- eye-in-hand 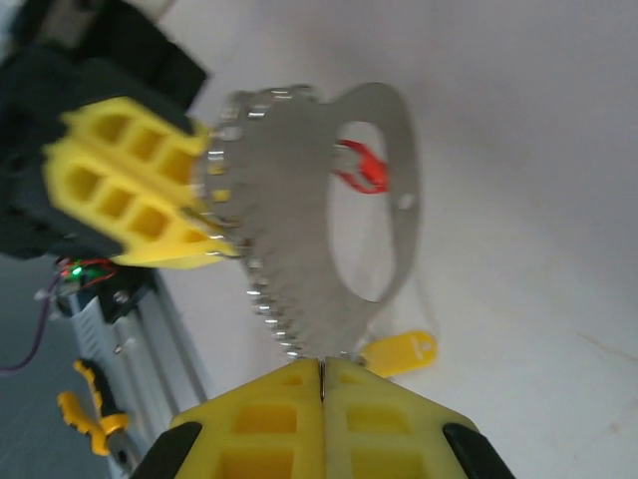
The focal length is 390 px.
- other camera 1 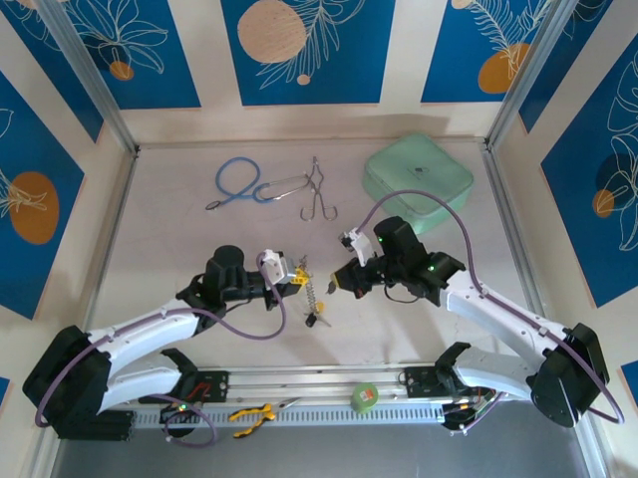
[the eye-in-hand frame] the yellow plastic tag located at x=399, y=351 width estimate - 2cm
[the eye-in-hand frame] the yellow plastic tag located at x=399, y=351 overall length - 4cm
